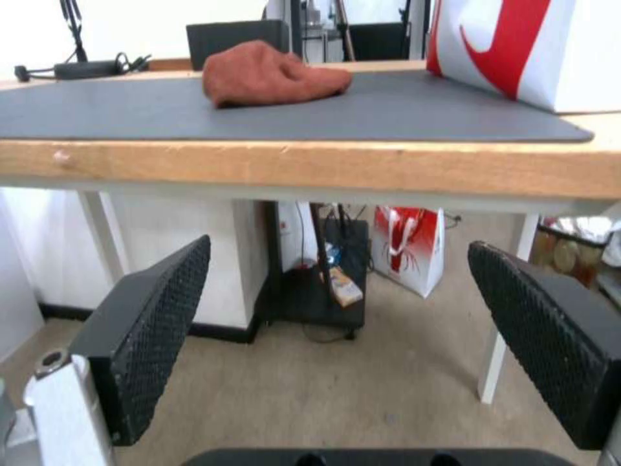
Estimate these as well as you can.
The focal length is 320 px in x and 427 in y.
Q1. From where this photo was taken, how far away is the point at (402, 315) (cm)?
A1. 121.9 cm

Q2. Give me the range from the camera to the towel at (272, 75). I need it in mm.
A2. 324 mm

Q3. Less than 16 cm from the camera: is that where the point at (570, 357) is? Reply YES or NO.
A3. YES

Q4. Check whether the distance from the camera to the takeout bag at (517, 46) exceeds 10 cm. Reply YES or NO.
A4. YES

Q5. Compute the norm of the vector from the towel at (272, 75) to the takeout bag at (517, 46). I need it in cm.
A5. 22.4 cm

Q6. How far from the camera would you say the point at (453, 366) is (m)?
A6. 1.033 m

